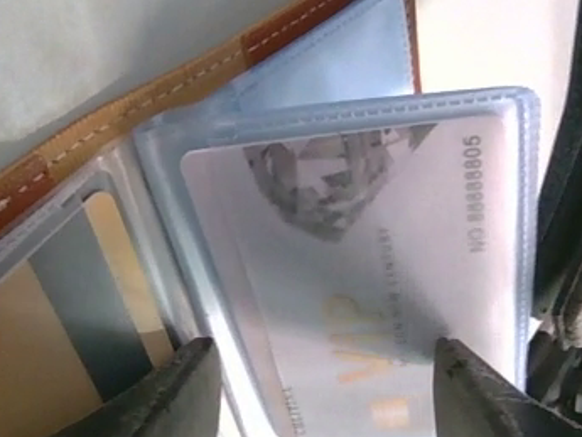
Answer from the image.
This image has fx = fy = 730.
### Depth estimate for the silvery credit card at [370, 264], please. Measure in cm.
13.2 cm from the camera.

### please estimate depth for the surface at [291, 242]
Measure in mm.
Around 130 mm.

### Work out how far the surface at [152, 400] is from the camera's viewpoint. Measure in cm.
Its depth is about 10.5 cm.

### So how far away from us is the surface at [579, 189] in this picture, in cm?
Its depth is about 13.4 cm.

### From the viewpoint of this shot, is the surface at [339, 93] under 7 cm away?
No.

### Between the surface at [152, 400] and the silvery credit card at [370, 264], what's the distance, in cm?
They're about 4.7 cm apart.

